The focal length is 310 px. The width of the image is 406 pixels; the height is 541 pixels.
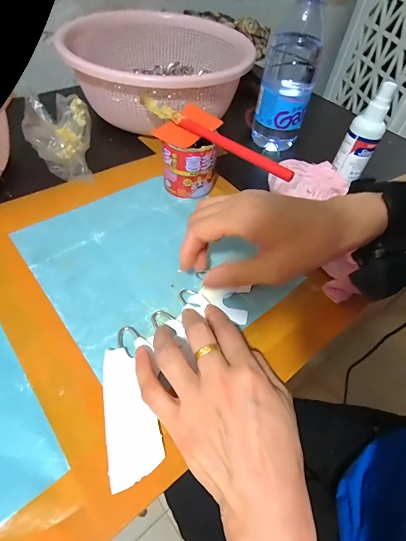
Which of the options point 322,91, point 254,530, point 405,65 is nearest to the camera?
point 254,530

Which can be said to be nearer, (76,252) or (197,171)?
(76,252)

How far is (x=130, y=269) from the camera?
31.3 cm

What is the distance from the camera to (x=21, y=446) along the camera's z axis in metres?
0.21

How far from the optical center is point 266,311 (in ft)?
0.95

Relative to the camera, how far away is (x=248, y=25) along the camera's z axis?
594 mm

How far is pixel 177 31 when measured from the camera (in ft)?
1.80

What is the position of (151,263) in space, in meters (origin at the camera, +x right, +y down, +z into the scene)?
(-0.053, -0.008, 0.318)

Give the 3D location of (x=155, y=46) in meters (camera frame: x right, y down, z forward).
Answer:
(-0.086, -0.408, 0.560)

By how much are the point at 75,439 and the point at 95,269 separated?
0.15 meters

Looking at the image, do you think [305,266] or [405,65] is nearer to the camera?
[305,266]

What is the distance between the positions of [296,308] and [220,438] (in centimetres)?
14.6

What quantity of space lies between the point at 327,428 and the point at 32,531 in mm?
415

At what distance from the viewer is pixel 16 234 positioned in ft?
1.08

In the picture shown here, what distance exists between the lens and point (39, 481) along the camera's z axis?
19.9 centimetres

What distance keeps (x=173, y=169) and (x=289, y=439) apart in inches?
11.46

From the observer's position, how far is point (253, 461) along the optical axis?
0.19 m

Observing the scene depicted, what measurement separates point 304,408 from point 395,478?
16.8 cm

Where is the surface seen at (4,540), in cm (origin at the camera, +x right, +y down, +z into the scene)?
(-11.7, 16.0, 18.1)

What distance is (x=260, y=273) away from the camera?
0.773ft

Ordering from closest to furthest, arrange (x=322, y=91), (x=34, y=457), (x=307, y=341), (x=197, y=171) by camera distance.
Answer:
(x=34, y=457) < (x=307, y=341) < (x=197, y=171) < (x=322, y=91)

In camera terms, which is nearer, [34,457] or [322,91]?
[34,457]

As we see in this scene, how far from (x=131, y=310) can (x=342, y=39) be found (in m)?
1.01
